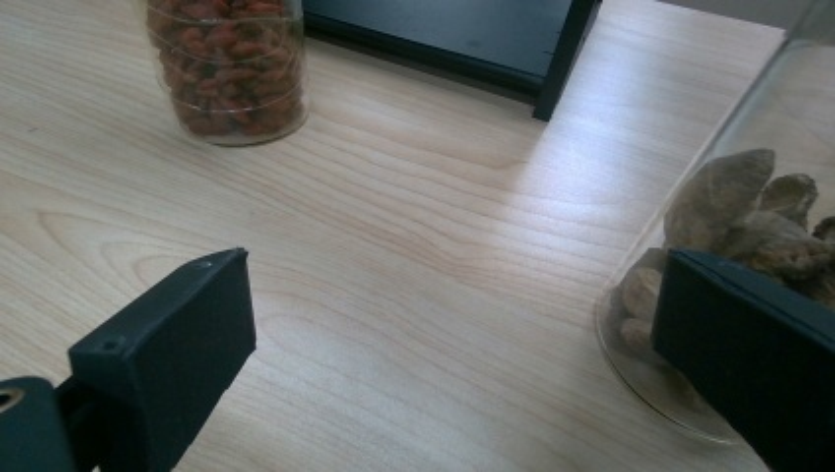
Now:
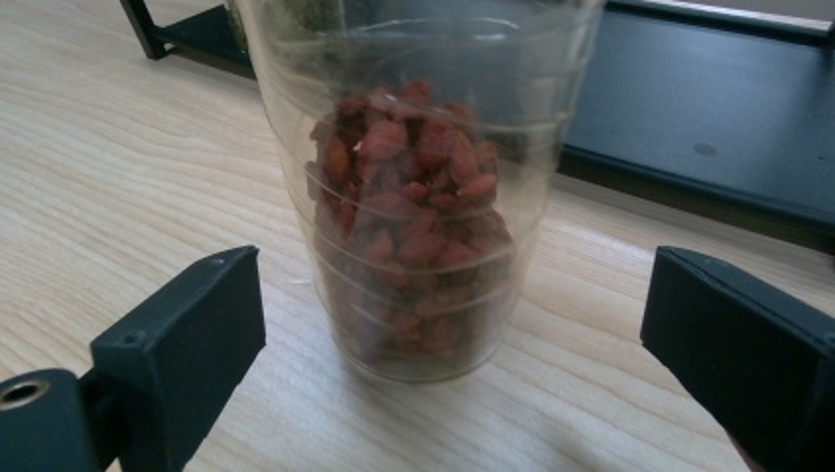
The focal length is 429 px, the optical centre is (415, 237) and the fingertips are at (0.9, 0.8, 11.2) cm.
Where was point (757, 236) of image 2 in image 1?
[493, 96]
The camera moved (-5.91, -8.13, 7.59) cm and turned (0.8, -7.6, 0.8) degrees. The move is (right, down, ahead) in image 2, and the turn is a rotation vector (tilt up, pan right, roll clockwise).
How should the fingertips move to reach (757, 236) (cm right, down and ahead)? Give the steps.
Same point in image 1: (493, 96)
Lens distortion: small
Without the rotation = (493, 96) rotated by (-0.8, 7.6, -0.8) degrees = (551, 97)
Parallax in x = 551 - 757 = -206 px
Pixels from centre = 551 - 415 = 136 px
Depth = (focal length × move right - pixels from centre × move ahead) / parallax = (429 × (-5.91) - 136 × 7.59) / (-206) = (-2535.39 - 1032.24) / (-206) = -3567.63 / (-206) = 17.3 cm
Right of the camera ≈ 14.0 cm
Down from the camera ≈ 0.0 cm
From the fingertips = (right, down, depth) - fingertips = (14.0, 0.0, 17.3) - (0.9, 0.8, 11.2) = (13.1, -0.8, 6.1) cm
Between the fingers? no
